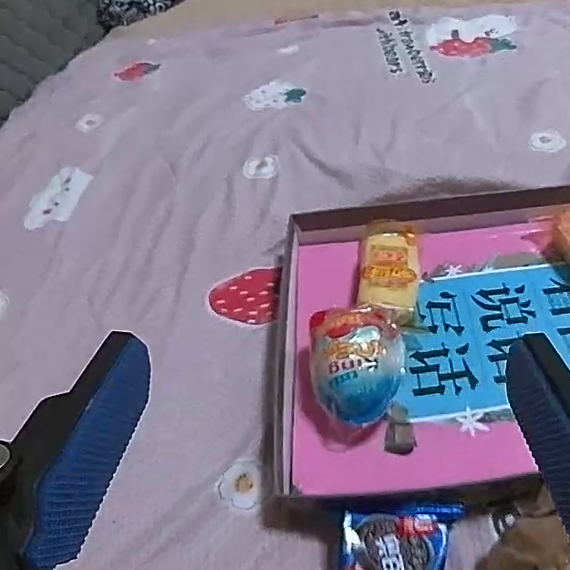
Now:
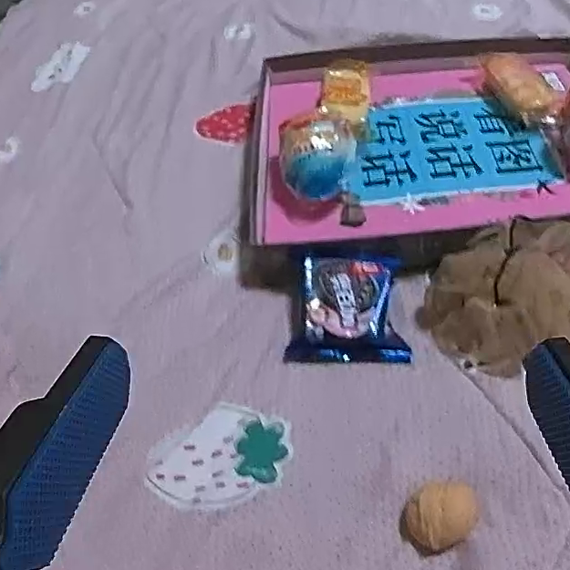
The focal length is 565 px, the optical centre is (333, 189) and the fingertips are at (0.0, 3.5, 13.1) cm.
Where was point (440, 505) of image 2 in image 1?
out of view
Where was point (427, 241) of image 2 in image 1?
[493, 488]
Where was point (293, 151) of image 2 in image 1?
[328, 366]
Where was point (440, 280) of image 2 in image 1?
[508, 540]
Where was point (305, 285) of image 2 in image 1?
[344, 547]
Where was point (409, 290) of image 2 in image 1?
[467, 535]
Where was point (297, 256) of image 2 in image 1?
[335, 508]
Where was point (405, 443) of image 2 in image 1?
out of view
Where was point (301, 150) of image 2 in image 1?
[339, 368]
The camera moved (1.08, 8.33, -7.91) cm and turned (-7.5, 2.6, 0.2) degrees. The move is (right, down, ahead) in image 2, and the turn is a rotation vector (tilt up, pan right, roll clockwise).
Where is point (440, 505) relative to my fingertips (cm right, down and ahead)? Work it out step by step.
Match in image 1: out of view, so can't triangulate
Depth ≈ 22.4 cm
Right of the camera ≈ 4.8 cm
Down from the camera ≈ 14.3 cm
Offset = (right, down, depth) - fingertips = (4.8, 14.3, 22.4) - (0.0, 3.5, 13.1) = (4.8, 10.8, 9.3) cm
Would the fingertips close on that exact spot? no
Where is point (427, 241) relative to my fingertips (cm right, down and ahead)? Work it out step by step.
Match in image 1: (493, 488)
Lens distortion: too large to triangulate
Depth ≈ 34.7 cm
Right of the camera = (x - centre x) × depth / focal length = (427 - 333) × 34.7 / 565 = 5.8 cm
Down from the camera = (y - centre y) × depth / focal length = (241 - 189) × 34.7 / 565 = 3.2 cm
Offset = (right, down, depth) - fingertips = (5.8, 3.2, 34.7) - (0.0, 3.5, 13.1) = (5.8, -0.3, 21.6) cm
Would the fingertips close on that exact spot? no
